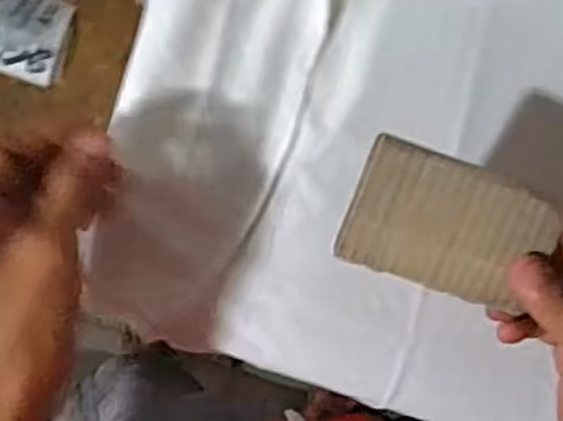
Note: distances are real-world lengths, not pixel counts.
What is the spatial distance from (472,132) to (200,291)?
17.2cm

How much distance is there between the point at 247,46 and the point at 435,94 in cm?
10.5

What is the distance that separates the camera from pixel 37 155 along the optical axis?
13.32 inches

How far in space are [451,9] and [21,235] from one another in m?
0.25

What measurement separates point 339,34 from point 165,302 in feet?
0.56

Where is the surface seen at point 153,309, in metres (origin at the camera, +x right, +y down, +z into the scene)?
(-0.066, 0.051, 0.395)

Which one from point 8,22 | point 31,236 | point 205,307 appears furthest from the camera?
point 8,22

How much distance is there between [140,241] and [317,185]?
0.316 feet

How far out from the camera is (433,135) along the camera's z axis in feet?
1.37

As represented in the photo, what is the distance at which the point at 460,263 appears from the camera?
0.34 m

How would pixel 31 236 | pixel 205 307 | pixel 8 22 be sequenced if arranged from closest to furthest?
pixel 31 236 → pixel 205 307 → pixel 8 22

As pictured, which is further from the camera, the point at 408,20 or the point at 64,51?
the point at 64,51

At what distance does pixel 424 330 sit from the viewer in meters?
0.41

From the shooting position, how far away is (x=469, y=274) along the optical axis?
34.1 cm

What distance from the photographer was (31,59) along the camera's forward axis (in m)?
0.54

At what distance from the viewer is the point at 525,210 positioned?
0.34 m

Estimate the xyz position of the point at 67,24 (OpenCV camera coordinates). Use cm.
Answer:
(-15.1, -13.1, 54.6)

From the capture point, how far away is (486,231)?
33.7cm

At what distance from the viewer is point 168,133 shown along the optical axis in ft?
1.33

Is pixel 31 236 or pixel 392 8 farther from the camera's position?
pixel 392 8

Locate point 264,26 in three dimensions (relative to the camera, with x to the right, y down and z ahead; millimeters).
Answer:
(-9, -99, 413)

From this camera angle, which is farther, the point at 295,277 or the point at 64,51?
the point at 64,51

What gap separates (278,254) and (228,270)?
0.089 feet
